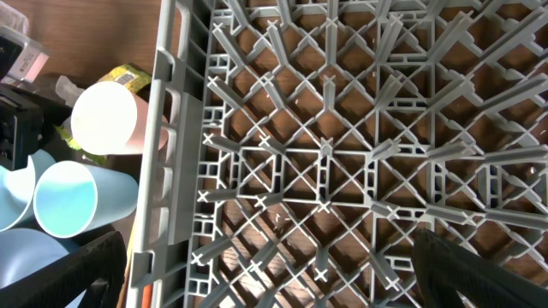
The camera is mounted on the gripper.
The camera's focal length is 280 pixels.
Aligning the TCP with the pale pink cup requires a shift to the left.
Along the gripper's pointing direction, the pale pink cup lies ahead of the fingertips by 202 millimeters.
